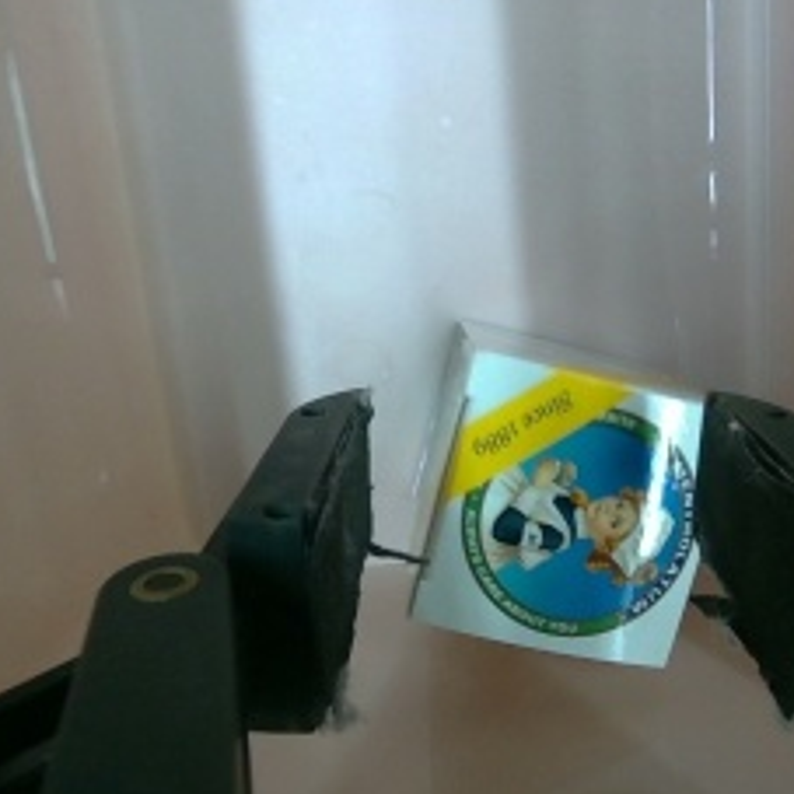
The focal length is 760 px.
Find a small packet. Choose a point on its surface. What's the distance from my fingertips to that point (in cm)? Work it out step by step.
Where the fingertips would meet: at (527, 446), depth ≈ 11.2 cm
Small packet: at (564, 550), depth ≈ 12.2 cm
Ahead = object depth - fingertip depth = 12.2 - 11.2 = 1.0 cm
Right of the fingertips ≈ 0.7 cm
Down from the fingertips ≈ 1.7 cm
Distance = sqrt(ahead^2 + right^2 + down^2) = sqrt(1.0^2 + 0.7^2 + 1.7^2) = 2.1 cm
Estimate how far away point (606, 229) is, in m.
0.17
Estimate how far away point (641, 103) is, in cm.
16.5
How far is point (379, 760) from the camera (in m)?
0.20
